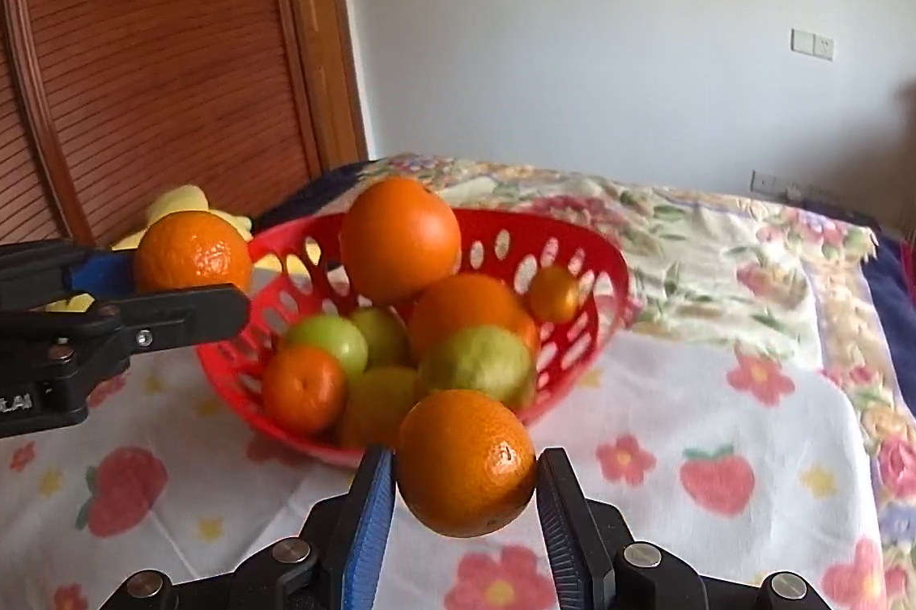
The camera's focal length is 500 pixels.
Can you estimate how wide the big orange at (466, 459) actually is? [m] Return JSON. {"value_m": 0.033}
